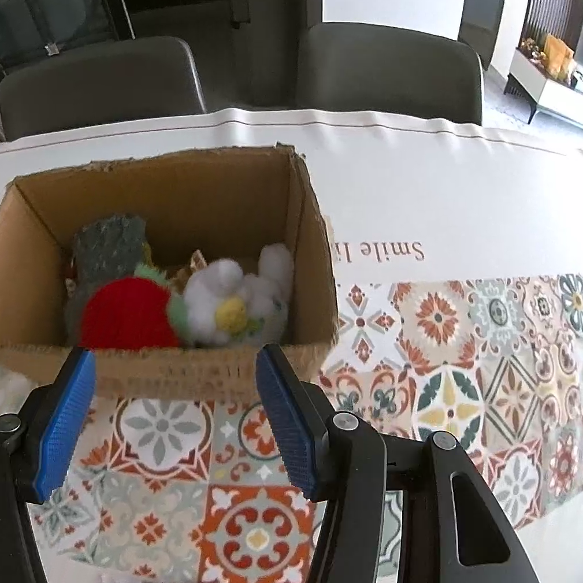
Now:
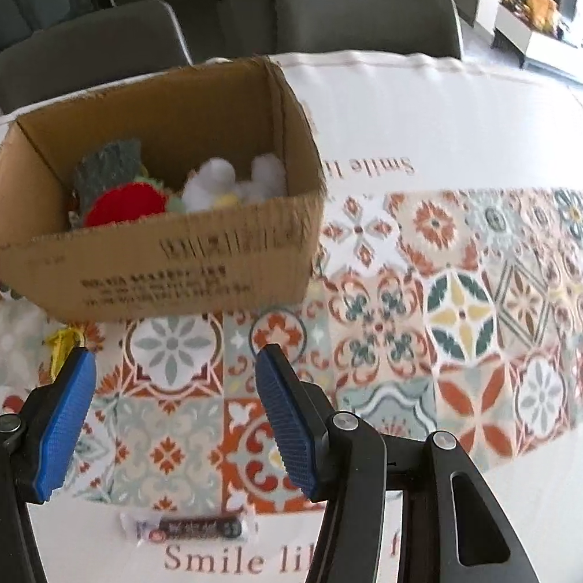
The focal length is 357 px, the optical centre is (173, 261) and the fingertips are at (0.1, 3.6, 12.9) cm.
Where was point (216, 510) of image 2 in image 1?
[193, 581]
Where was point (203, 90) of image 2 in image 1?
[218, 174]
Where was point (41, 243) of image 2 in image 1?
[38, 352]
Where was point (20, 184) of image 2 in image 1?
[16, 256]
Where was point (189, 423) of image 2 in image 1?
[173, 503]
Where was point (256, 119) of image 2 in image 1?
[271, 207]
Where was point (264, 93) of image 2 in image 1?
[283, 185]
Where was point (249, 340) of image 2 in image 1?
[238, 430]
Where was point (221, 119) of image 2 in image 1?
[233, 205]
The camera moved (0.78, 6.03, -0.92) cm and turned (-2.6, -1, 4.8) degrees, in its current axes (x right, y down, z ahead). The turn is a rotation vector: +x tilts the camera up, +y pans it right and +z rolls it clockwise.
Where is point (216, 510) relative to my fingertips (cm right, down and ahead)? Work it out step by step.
Match in image 1: (193, 581)
Lens distortion: too large to triangulate
Depth ~ 23.0 cm
Right of the camera ~ 3.4 cm
Down from the camera ~ 19.7 cm
From the fingertips = (right, down, depth) - fingertips = (3.4, 19.7, 23.0) - (0.1, 3.6, 12.9) = (3.3, 16.1, 10.1) cm
Between the fingers? no
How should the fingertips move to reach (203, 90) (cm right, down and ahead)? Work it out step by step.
Match in image 1: (218, 174)
Lens distortion: too large to triangulate
Depth ~ 26.5 cm
Right of the camera ~ 2.4 cm
Down from the camera ~ -13.8 cm
From the fingertips = (right, down, depth) - fingertips = (2.4, -13.8, 26.5) - (0.1, 3.6, 12.9) = (2.3, -17.4, 13.6) cm
Between the fingers? no
